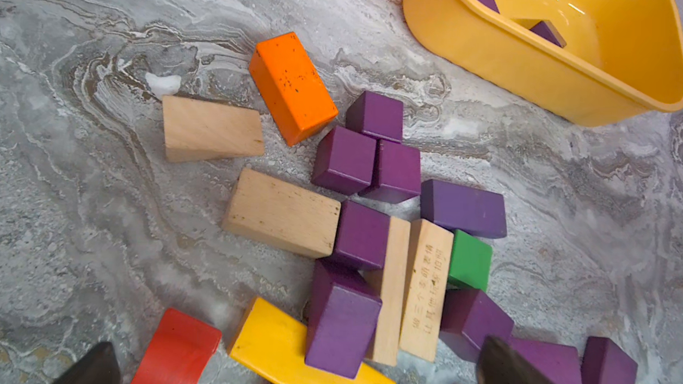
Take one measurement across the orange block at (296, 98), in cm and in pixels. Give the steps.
Actual span ≈ 6.2 cm
Edge pixels: (266, 41), (315, 132)
Apparent span = sqrt((315 - 266)^2 + (132 - 41)^2) = 103 px
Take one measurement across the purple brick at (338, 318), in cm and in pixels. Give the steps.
Actual span ≈ 3.4 cm
Edge pixels: (310, 311), (375, 328)
Apparent span = sqrt((375 - 310)^2 + (328 - 311)^2) = 67 px
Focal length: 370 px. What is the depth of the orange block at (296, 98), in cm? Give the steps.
Distance from the camera = focal length * actual span / apparent span = 370 * 6.2 / 103 = 22.3 cm
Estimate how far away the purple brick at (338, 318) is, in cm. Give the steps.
Distance from the camera = focal length * actual span / apparent span = 370 * 3.4 / 67 = 18.8 cm
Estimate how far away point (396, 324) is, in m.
0.203
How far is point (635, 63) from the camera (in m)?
0.340
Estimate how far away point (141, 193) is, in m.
0.206
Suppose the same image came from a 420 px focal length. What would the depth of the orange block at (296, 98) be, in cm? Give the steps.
Distance from the camera = focal length * actual span / apparent span = 420 * 6.2 / 103 = 25.3 cm
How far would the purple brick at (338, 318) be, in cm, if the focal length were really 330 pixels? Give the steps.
Distance from the camera = focal length * actual span / apparent span = 330 * 3.4 / 67 = 16.7 cm
